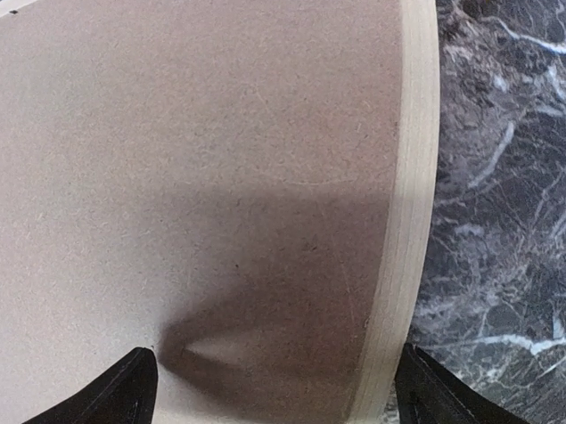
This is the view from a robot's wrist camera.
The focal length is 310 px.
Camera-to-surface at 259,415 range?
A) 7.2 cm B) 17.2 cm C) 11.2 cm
C
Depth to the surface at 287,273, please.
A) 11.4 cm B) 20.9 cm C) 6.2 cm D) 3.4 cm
A
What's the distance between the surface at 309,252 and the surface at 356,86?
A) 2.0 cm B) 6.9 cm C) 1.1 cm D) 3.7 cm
B
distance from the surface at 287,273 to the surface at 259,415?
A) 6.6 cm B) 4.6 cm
A
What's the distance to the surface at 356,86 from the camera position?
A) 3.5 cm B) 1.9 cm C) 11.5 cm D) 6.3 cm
C
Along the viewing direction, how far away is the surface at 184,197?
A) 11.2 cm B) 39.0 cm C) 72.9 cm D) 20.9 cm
A
